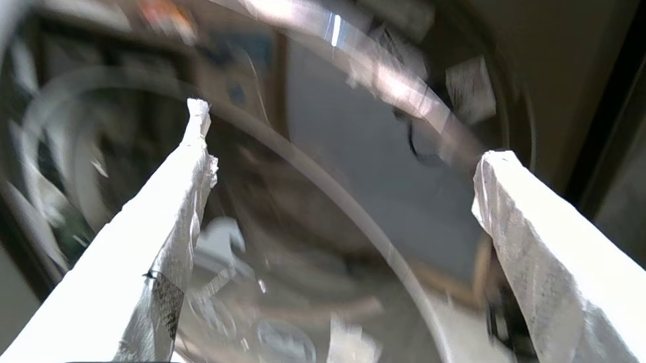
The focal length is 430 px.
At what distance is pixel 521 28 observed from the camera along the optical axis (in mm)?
367

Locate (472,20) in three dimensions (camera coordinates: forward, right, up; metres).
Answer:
(0.362, 0.125, 0.136)

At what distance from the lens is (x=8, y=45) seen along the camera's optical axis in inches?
14.93

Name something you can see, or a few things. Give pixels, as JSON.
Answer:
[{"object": "blurred round glass door", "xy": [280, 213]}]

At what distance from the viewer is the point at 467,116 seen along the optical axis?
0.42 meters

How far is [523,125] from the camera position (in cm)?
43.3

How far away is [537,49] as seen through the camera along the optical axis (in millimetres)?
380

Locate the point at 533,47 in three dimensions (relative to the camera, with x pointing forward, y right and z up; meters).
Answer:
(0.379, 0.183, 0.117)

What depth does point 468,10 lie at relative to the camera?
1.168ft

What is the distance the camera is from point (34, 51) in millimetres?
387

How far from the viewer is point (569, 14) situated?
1.189 feet
